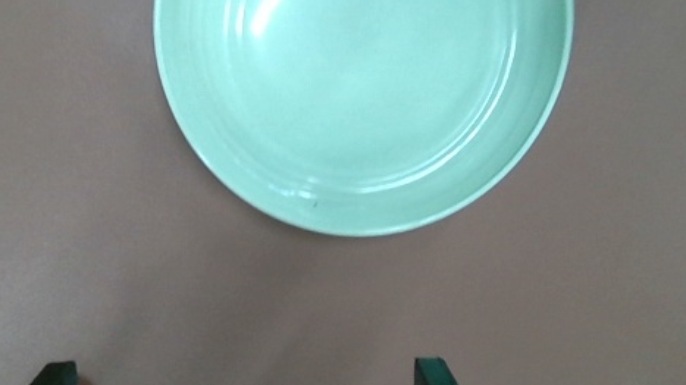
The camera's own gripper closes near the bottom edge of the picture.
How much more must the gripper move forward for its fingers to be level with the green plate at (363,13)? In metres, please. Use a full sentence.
To be level with the green plate at (363,13), the gripper must still advance 0.136 m.
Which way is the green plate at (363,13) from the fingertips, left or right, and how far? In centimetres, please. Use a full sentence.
Relative to the jaws, the side-to-side position of the green plate at (363,13) is 5.2 cm to the right.
